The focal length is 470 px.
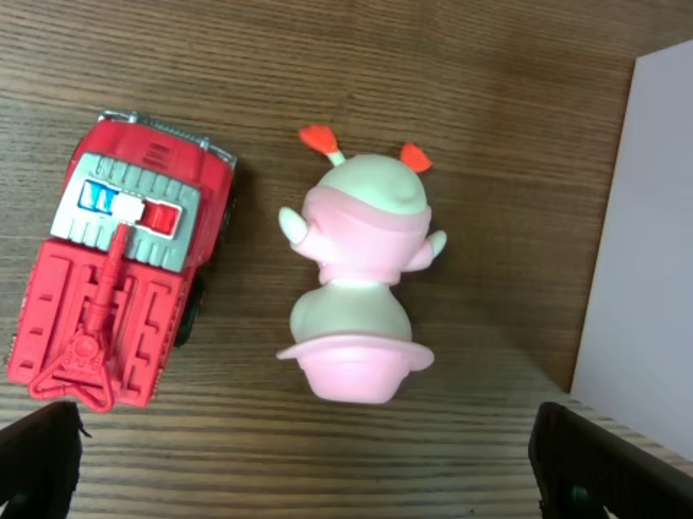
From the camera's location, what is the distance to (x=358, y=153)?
227 mm

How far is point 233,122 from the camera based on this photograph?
209mm

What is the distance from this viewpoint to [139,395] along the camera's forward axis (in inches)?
5.82

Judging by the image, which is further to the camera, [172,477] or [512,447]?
[512,447]

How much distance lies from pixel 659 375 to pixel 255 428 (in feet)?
0.631

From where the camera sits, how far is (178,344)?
0.196 m

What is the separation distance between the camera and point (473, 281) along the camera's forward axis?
253mm

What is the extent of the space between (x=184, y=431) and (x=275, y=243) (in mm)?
100

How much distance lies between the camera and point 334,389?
18.7cm

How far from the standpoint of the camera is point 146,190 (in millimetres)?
140

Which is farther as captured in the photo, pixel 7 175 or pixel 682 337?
pixel 682 337

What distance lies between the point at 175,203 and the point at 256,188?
2.98 inches

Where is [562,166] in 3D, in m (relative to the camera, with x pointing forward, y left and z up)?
(0.260, -0.114, 0.050)

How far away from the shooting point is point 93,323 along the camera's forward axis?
135 millimetres

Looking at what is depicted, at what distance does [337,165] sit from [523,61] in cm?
12.2

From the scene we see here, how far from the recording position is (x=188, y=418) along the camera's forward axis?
0.718 ft

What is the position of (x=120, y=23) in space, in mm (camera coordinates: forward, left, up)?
(192, 96, 101)

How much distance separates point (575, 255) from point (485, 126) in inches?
3.50

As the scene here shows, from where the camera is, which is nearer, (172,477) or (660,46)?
(172,477)

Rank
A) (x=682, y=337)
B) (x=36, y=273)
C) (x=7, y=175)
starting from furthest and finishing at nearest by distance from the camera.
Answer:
(x=682, y=337) > (x=7, y=175) > (x=36, y=273)

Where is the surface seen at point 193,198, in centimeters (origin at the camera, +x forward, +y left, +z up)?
(14.6, 4.9, 1.9)

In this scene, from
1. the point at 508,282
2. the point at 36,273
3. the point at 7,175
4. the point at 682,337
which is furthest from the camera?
the point at 508,282

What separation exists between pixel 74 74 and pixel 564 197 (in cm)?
24.8
